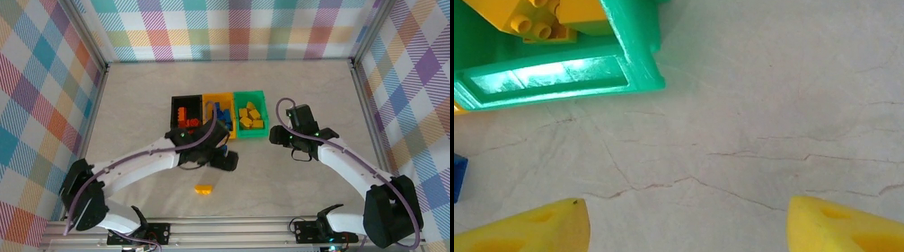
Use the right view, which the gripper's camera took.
### camera view, up or down, to get the fingers pointed at the green bin located at (x=633, y=28)
Up

### How far should the end effector advance along its axis to be level with the green bin located at (x=633, y=28)?
~7.1 cm

